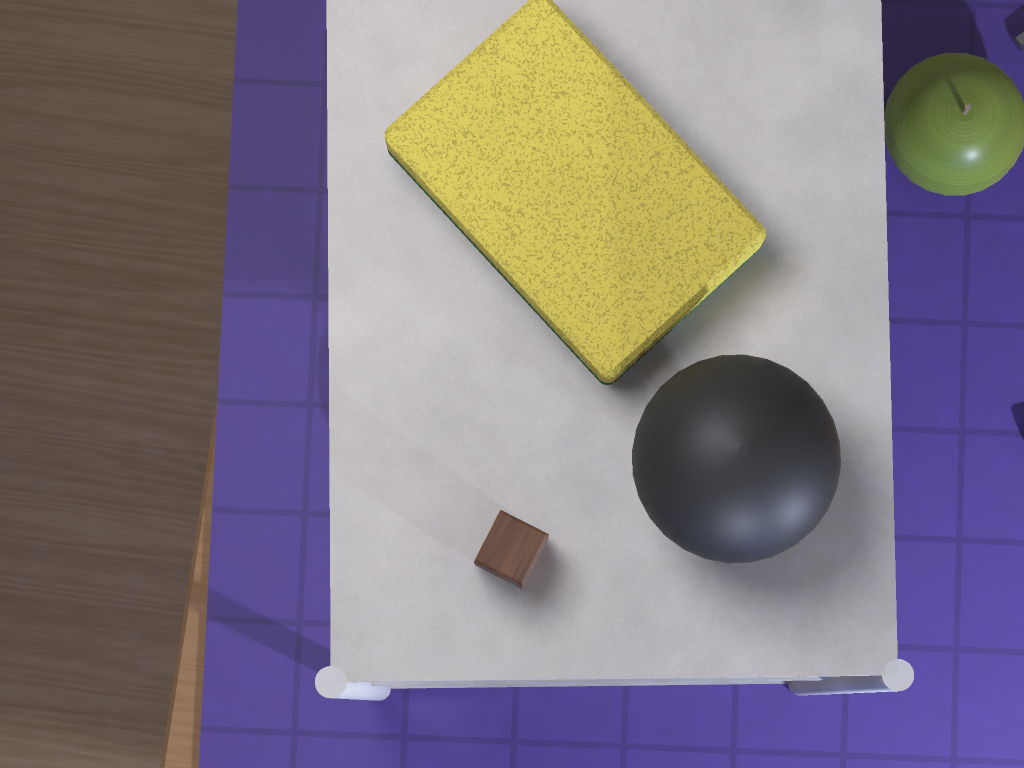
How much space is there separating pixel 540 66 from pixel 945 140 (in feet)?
1.226

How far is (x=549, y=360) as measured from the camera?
103.2 cm

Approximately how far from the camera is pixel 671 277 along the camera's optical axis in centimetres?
100.7

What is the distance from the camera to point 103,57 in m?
2.126

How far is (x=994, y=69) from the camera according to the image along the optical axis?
4.444ft

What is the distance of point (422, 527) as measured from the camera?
1.026 meters

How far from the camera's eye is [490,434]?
102.9 centimetres

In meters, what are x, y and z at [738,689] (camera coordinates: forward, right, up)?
(1.374, 0.100, -0.135)

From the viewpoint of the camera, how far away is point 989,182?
1361mm

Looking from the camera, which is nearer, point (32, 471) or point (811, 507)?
point (811, 507)

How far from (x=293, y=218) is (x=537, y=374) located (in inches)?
15.22

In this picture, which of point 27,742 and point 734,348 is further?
point 27,742

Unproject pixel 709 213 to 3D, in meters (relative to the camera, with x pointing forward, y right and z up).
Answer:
(1.009, 0.064, 0.055)

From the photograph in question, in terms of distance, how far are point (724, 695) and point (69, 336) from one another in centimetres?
84.9

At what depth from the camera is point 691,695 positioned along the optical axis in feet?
4.506

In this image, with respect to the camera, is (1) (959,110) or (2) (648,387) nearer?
(2) (648,387)

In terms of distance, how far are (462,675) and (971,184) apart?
439mm
